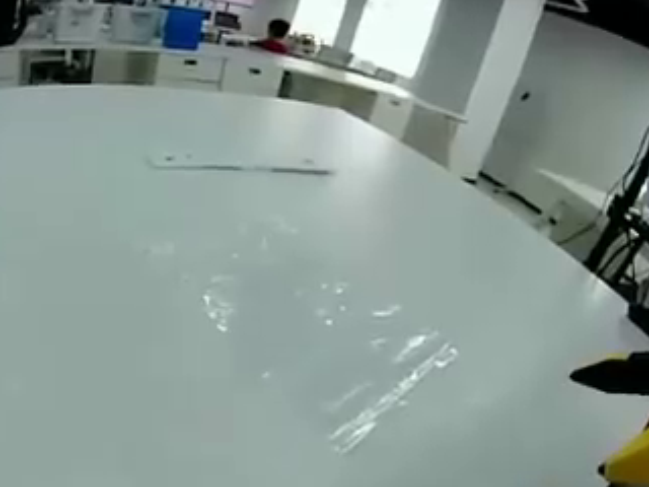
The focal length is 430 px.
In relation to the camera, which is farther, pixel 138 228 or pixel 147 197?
pixel 147 197

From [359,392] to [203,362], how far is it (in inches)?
4.30

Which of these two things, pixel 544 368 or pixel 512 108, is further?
pixel 512 108

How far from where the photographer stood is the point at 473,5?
12.159ft

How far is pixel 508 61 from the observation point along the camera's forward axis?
3822 mm

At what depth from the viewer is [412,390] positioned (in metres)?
0.30

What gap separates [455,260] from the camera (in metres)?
0.54

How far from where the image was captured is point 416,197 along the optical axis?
0.73 m

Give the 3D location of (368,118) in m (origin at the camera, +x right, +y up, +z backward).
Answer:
(0.318, 0.917, -3.034)

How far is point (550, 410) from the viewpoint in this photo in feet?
1.06

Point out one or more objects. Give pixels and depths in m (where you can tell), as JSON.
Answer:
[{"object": "thin flat strip", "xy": [236, 163], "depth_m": 0.617}, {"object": "clear plastic zip bag", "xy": [303, 319]}]

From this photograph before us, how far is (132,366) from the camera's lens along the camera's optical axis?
0.24 meters

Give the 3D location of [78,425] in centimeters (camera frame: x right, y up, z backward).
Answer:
(-13.7, -9.6, -19.2)

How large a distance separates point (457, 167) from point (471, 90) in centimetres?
81.3

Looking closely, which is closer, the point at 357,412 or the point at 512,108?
the point at 357,412

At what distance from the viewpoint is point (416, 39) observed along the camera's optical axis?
16.384 feet

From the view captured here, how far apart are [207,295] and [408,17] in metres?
5.78

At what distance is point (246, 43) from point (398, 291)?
400.9cm
